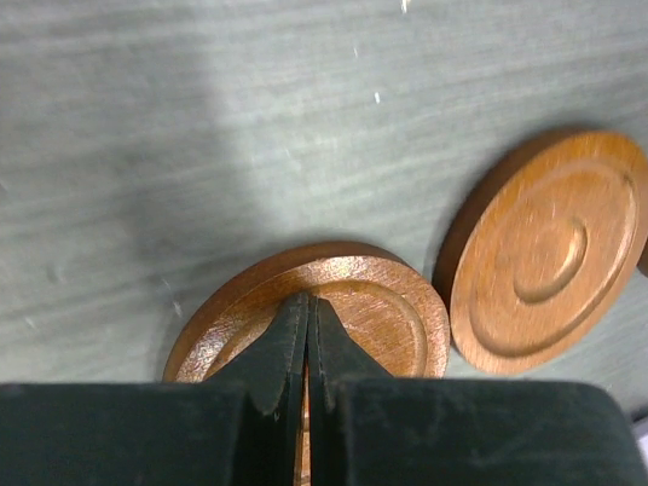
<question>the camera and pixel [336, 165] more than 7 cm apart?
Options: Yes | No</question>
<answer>Yes</answer>
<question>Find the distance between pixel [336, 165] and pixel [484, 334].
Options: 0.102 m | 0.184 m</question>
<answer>0.102 m</answer>
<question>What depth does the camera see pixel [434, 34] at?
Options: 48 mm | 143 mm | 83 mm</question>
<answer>143 mm</answer>
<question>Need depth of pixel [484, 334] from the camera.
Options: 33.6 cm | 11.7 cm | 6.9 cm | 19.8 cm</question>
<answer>19.8 cm</answer>
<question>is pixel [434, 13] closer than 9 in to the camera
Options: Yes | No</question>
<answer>Yes</answer>
